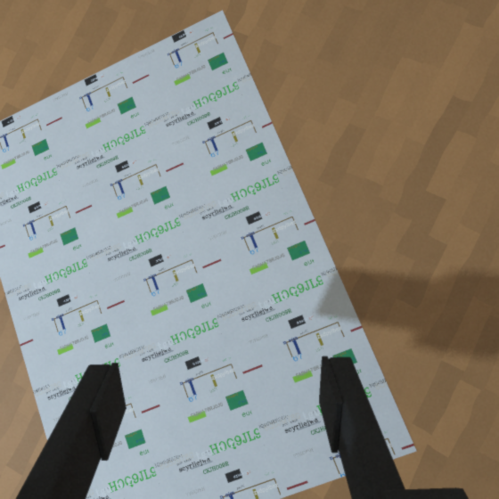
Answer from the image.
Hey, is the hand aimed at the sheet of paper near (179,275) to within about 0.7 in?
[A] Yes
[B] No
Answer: B
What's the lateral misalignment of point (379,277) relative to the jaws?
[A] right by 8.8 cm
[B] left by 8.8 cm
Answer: A
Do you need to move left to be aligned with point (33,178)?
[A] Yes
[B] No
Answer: A
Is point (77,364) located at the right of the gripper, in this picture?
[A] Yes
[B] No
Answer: B
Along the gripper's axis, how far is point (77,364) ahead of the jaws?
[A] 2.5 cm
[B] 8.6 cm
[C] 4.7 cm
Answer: B
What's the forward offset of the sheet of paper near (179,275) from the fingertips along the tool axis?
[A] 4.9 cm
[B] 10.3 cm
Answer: B
